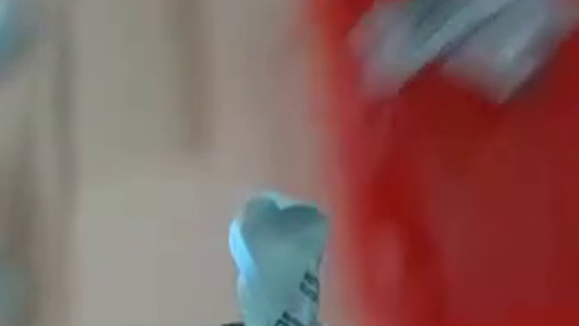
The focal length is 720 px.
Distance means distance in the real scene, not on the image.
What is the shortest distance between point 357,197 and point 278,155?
2.7cm

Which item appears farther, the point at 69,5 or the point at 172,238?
the point at 69,5

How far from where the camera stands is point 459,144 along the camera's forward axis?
0.220 m

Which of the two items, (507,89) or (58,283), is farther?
(507,89)

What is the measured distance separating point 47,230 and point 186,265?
1.69 inches

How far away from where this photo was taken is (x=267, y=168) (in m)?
0.216

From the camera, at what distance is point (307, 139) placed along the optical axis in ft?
0.726

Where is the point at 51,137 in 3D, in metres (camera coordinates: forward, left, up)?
(0.217, 0.074, 0.008)

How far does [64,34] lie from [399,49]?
0.107 meters

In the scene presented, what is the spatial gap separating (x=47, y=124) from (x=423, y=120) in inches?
4.55

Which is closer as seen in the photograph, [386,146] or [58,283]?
[58,283]

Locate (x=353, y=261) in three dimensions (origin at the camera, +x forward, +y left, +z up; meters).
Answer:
(0.203, -0.017, -0.028)

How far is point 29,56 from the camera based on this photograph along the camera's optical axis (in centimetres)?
22.8

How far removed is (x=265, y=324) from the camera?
9.5 cm

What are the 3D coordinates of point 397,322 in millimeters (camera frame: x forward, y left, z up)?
(193, -28, -43)

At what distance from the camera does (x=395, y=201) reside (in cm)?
21.1

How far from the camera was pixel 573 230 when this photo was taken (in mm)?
210

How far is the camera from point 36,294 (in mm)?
195

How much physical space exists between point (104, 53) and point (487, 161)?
12.3 cm

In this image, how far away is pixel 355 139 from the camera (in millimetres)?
219

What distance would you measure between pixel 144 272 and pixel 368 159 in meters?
0.074
